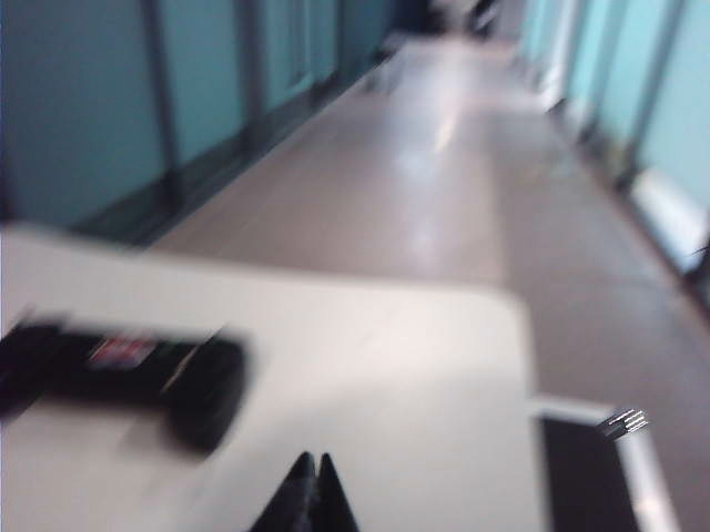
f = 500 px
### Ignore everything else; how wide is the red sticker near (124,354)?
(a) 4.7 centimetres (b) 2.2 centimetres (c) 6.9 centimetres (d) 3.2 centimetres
a

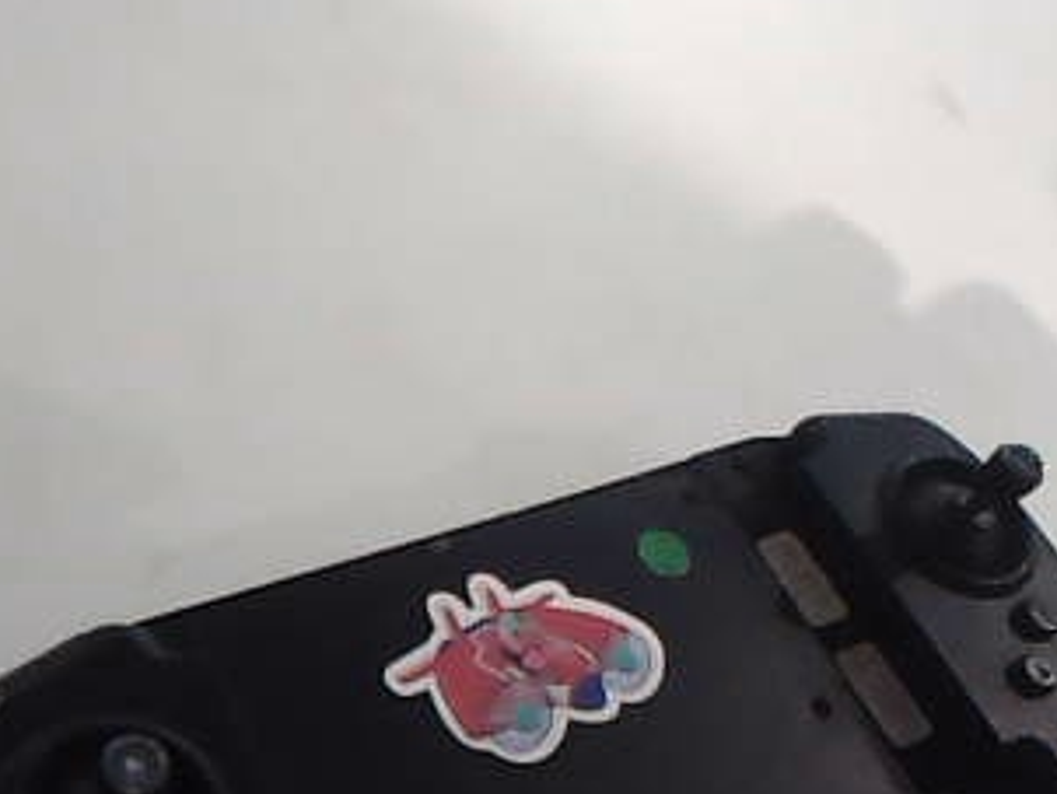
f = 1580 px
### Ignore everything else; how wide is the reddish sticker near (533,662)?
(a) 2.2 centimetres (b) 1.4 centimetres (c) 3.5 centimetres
c

